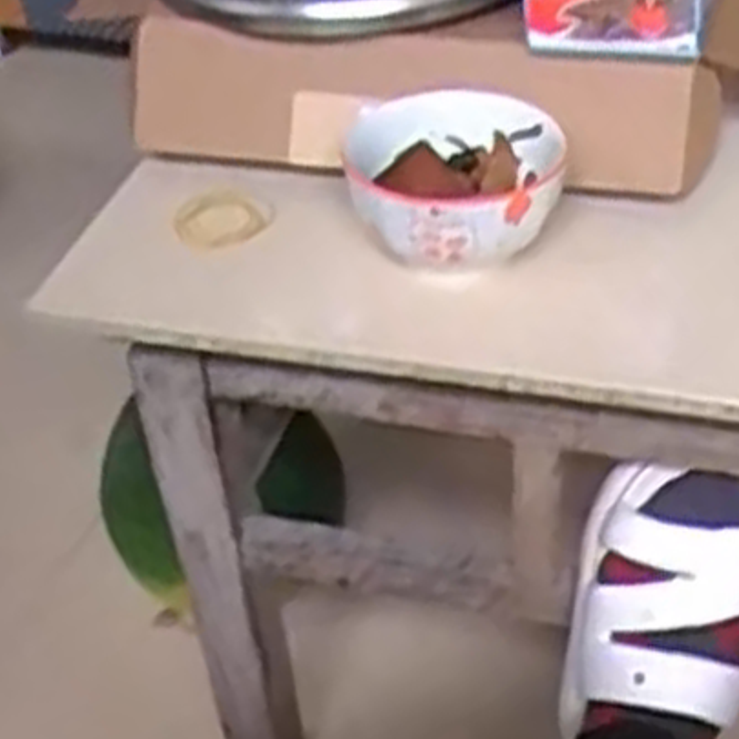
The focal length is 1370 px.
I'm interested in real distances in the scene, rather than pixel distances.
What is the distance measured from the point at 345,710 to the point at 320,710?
2.5 centimetres

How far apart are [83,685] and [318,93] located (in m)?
0.71

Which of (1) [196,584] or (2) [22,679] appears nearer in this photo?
(1) [196,584]

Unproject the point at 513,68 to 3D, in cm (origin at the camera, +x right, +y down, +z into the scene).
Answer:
(9.3, -19.4, 88.7)

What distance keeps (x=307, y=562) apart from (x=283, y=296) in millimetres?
190

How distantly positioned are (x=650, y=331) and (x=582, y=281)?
0.05 meters

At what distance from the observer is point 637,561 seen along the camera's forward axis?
0.82m

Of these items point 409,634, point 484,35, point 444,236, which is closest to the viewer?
point 444,236

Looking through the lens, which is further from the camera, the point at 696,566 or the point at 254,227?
the point at 254,227

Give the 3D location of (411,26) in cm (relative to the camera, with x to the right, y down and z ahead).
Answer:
(2.8, -22.4, 90.5)

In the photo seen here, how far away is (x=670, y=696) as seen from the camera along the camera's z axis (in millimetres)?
794

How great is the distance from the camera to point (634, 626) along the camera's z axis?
2.670ft

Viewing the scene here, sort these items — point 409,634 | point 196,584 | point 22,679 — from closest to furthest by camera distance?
point 196,584, point 409,634, point 22,679

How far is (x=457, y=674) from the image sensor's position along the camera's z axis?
1264 mm

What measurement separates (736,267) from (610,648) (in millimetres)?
243

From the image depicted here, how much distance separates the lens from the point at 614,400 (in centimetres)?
73.8

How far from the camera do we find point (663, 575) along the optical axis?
816mm

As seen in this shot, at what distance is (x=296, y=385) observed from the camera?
0.84 m

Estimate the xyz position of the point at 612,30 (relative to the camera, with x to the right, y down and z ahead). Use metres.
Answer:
(0.150, -0.210, 0.849)

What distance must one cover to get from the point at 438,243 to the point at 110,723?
76.2 centimetres

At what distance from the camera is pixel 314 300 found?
1008 millimetres

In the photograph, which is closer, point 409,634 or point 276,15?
point 276,15

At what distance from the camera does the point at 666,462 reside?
811 millimetres
